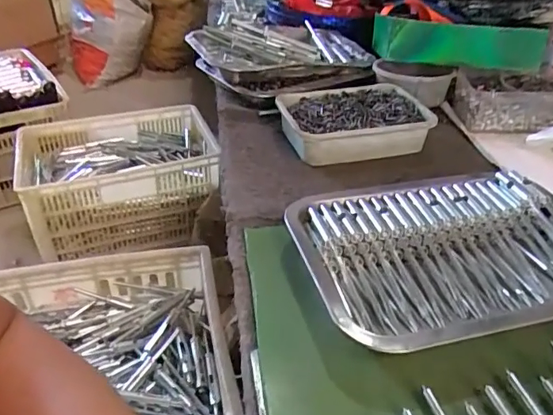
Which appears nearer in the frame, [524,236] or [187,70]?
[524,236]

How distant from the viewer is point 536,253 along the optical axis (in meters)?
0.459

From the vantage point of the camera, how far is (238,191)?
0.552 meters

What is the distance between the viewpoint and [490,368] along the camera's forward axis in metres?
0.361

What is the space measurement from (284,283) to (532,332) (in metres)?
0.192

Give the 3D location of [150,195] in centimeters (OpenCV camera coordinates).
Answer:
(-29.4, -2.9, 118.7)

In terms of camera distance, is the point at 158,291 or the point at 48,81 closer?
the point at 158,291

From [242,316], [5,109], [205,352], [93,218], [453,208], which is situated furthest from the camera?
[5,109]

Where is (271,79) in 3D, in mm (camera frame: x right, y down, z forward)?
(-7, -180, 713)

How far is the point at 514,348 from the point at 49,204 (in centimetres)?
99.6

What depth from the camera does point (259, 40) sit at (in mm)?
771

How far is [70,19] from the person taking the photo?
1.855m

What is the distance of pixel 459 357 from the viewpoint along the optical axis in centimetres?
36.4

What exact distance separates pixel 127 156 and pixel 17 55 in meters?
0.547

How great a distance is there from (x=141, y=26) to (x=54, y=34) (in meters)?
0.334

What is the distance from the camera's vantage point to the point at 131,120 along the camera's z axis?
1341 mm

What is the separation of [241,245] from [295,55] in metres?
0.400

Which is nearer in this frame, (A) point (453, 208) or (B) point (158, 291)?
(A) point (453, 208)

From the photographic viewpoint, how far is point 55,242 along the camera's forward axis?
1.150 meters

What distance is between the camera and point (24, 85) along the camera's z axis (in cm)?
140.2

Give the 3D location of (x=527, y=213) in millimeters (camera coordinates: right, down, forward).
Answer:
(232, 5, 468)

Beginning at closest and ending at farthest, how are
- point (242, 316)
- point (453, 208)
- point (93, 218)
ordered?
point (242, 316) < point (453, 208) < point (93, 218)

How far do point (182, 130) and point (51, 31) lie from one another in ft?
3.105
